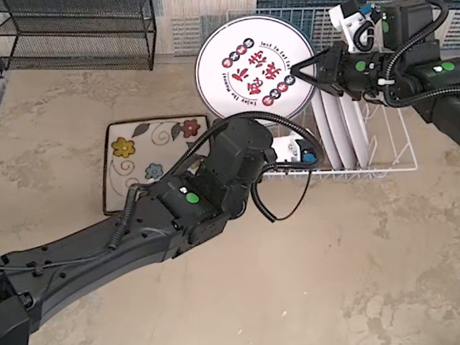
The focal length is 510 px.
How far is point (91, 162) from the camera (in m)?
1.047
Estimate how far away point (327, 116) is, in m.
0.897
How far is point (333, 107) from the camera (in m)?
0.922
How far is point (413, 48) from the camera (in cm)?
65.7
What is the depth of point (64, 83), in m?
1.202
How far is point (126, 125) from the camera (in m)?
1.062
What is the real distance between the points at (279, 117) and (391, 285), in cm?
46.2
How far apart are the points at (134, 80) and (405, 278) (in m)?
0.712
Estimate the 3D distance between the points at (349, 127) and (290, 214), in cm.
25.7
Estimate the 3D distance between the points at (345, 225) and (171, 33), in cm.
58.8
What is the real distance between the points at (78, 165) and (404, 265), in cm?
65.6
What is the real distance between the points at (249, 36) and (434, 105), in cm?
33.3
